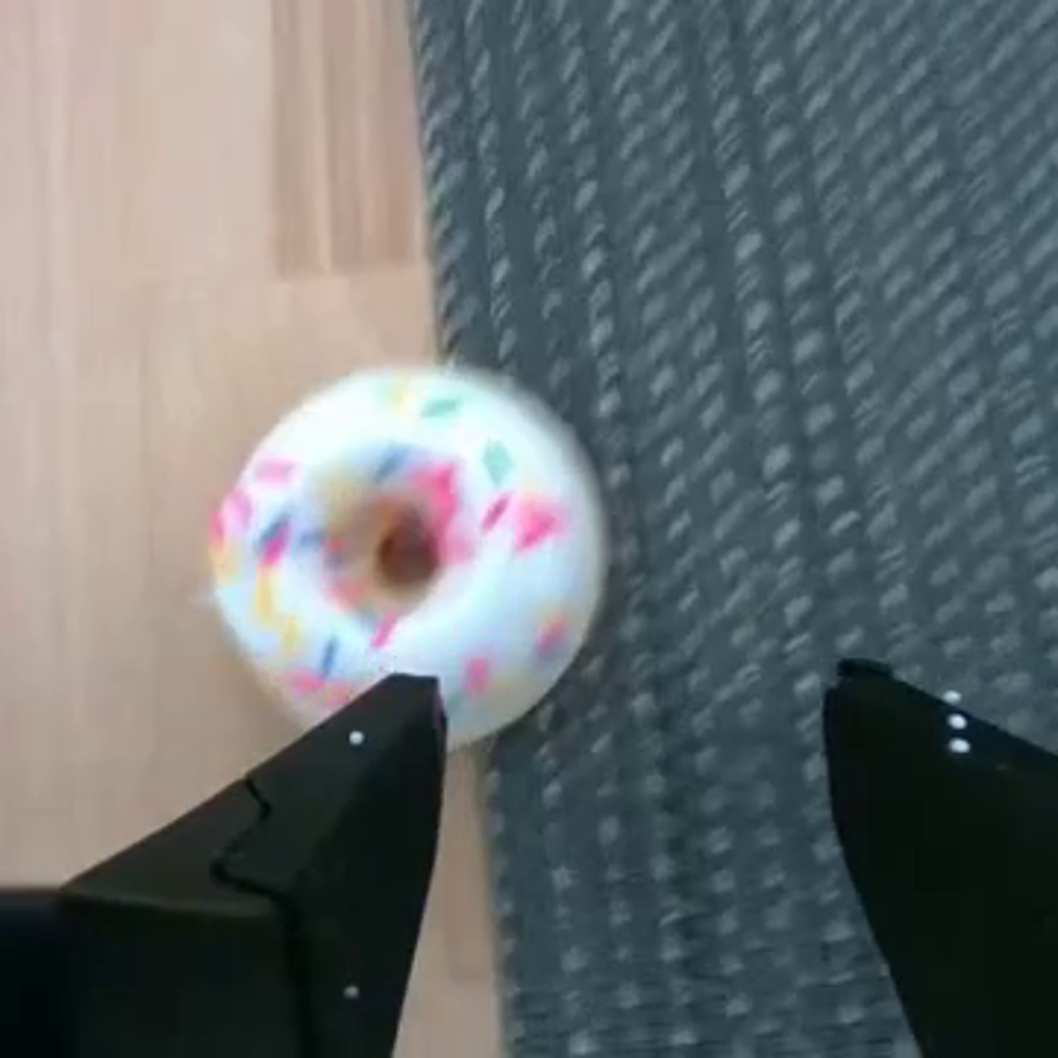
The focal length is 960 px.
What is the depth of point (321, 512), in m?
0.12
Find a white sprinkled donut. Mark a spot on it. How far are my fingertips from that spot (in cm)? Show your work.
Where the fingertips would meet: pixel (634, 697), depth ~ 10.9 cm
White sprinkled donut: pixel (409, 545), depth ~ 12.1 cm
Ahead = object depth - fingertip depth = 12.1 - 10.9 = 1.2 cm
Right of the fingertips ~ -2.7 cm
Down from the fingertips ~ -1.7 cm
Distance = sqrt(ahead**2 + right**2 + down**2) = sqrt(1.2**2 + (-2.7)**2 + (-1.7)**2) = 3.4 cm
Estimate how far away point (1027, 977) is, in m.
0.07
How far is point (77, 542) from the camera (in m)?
0.13
